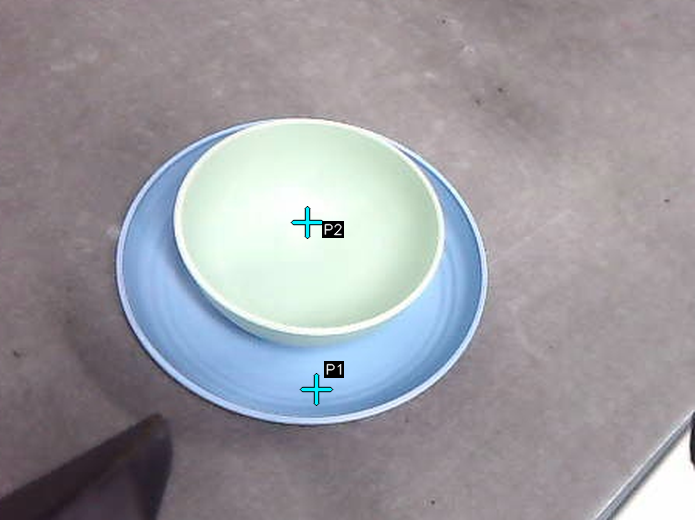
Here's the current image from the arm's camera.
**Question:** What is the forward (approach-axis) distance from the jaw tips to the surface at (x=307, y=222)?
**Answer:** 0.300 meters.

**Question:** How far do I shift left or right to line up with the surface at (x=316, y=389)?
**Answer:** Left: 0.063 meters.

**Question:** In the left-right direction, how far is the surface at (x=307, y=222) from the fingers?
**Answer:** Left: 0.078 meters.

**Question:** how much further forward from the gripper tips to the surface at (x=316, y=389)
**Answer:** 0.216 meters.

